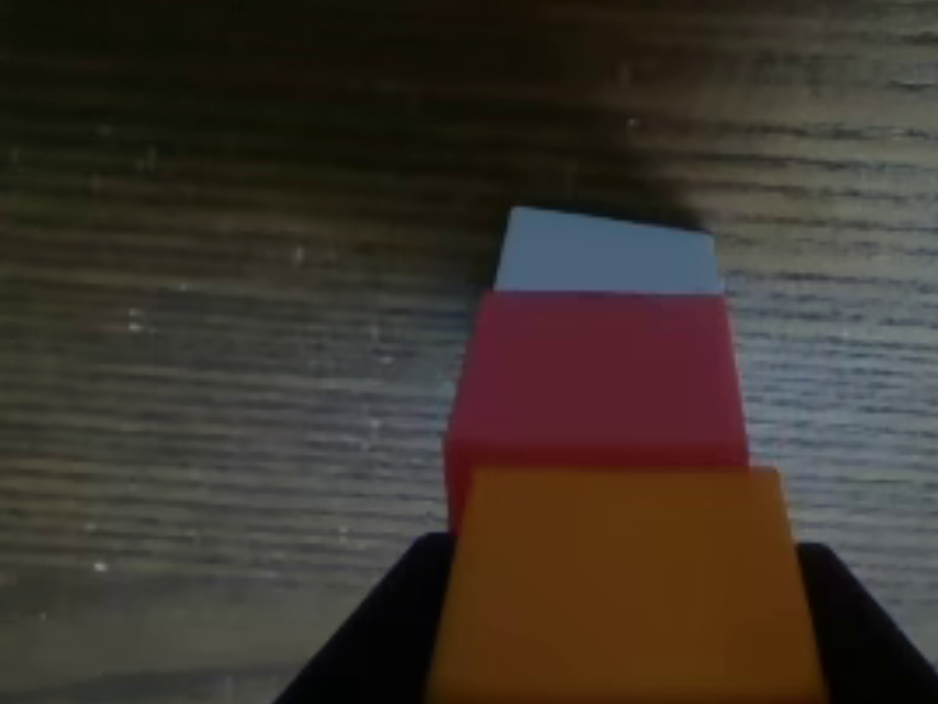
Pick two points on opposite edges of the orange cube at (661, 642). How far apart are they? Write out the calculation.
True size ~ 2.6 cm
Edges: (439, 642), (813, 642)
Size in the image = 813 - 439 = 374 px
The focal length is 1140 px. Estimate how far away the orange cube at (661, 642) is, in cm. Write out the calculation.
Depth = focal length * true size / size in the image = 1140 * 2.6 / 374 = 7.9 cm
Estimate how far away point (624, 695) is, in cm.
7.5
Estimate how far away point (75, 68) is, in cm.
13.6
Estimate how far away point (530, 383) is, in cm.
10.7
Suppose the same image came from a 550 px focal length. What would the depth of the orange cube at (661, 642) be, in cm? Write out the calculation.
Depth = focal length * true size / size in the image = 550 * 2.6 / 374 = 3.8 cm
